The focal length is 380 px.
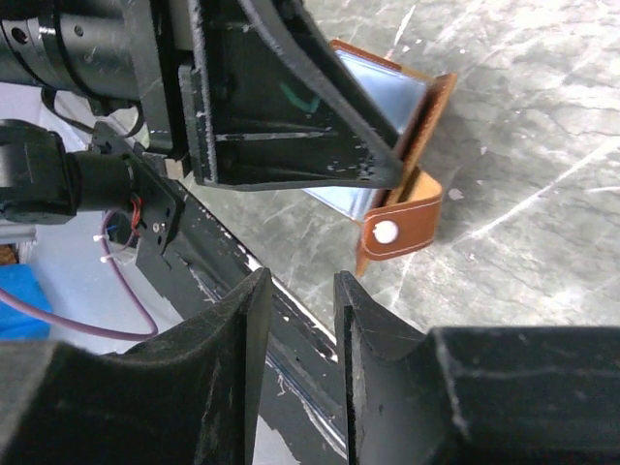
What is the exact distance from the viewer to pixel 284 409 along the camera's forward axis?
316mm

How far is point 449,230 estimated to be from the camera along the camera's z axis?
0.228 meters

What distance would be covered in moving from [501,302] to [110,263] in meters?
0.450

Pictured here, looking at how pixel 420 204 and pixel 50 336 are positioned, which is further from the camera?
pixel 50 336

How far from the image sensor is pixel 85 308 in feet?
1.810

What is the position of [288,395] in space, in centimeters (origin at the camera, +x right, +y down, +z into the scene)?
(-2.4, 13.7, 31.3)

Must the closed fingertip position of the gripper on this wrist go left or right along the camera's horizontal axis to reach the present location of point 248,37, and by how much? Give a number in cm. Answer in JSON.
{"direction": "left", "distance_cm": 2.1}

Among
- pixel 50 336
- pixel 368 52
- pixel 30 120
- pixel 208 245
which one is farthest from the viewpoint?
pixel 50 336

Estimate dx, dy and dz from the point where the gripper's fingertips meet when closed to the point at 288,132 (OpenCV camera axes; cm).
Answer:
(-0.8, -5.5, 0.1)

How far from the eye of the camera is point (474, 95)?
0.215m

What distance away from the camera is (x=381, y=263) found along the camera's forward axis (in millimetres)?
258

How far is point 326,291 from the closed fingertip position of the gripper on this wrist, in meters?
0.142

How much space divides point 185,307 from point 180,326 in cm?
32.4

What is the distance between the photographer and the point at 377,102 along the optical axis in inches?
9.30

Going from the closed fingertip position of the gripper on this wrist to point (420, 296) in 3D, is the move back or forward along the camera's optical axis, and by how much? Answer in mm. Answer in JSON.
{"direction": "forward", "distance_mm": 93}

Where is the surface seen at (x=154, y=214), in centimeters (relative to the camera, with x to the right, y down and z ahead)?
(-17.3, -1.6, 40.3)

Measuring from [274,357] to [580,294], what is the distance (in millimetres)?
229

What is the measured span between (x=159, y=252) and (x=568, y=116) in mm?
377

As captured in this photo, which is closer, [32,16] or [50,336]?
[32,16]

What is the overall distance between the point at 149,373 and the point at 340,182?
131 mm

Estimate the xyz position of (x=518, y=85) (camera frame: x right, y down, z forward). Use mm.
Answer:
(107, -77, 201)

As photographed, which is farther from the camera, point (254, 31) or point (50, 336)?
point (50, 336)

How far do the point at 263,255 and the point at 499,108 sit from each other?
0.207 metres

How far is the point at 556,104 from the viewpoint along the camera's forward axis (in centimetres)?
19.1

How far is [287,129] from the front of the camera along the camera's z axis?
0.152m

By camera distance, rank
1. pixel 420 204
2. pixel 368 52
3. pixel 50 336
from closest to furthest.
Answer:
pixel 420 204 → pixel 368 52 → pixel 50 336

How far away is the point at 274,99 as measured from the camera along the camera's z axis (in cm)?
14.6
